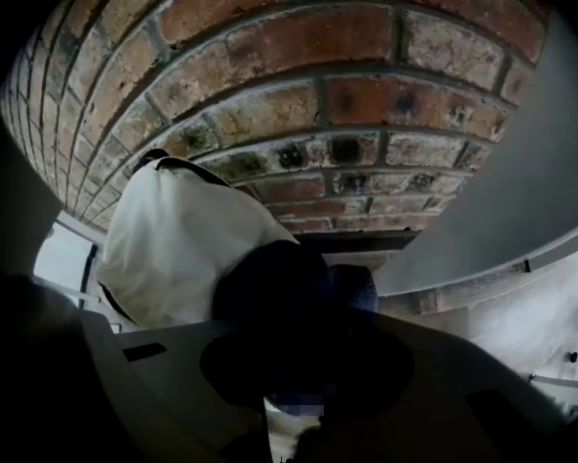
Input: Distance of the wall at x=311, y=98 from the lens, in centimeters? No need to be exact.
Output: About 11 cm
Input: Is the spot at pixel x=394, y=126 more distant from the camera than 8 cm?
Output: Yes
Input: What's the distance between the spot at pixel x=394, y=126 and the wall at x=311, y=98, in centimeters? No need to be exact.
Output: About 9 cm
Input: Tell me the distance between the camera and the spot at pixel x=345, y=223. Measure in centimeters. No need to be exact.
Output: About 31 cm
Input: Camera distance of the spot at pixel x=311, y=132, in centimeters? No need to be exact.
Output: About 14 cm
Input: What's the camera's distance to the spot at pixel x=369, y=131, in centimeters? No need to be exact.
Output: About 13 cm
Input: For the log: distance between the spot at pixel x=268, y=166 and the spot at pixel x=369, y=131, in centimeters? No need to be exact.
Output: About 13 cm
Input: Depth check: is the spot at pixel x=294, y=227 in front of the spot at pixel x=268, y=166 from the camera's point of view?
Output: No
